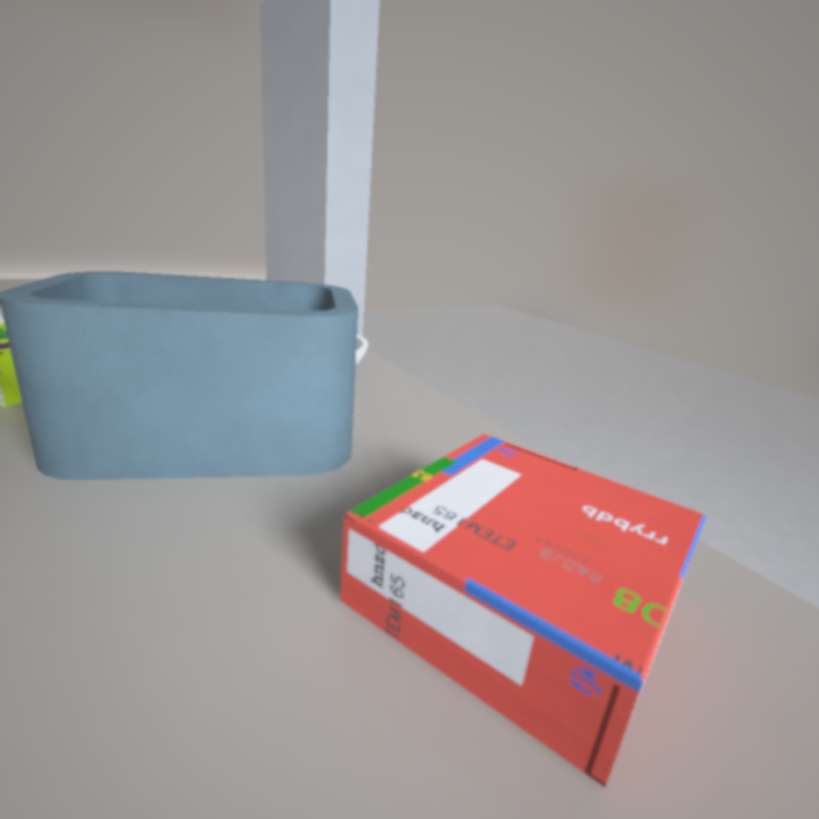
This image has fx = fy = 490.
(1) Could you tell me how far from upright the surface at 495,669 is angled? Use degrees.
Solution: 0
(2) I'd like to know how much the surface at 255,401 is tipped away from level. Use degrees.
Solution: 90
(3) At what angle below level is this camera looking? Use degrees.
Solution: 22
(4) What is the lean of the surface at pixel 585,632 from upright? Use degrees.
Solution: 90
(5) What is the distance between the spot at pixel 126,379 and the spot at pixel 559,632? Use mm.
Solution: 161
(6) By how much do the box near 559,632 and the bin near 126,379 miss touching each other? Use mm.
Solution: 56
